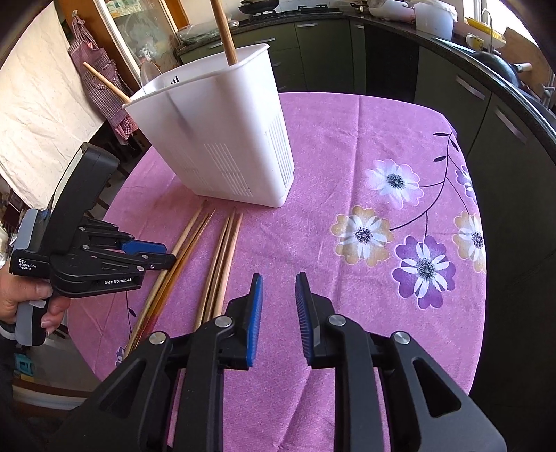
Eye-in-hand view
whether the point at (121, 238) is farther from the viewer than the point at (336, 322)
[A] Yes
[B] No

A

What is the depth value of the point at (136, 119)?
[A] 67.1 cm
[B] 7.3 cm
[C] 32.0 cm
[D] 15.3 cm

D

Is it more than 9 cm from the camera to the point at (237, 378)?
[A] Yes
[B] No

A

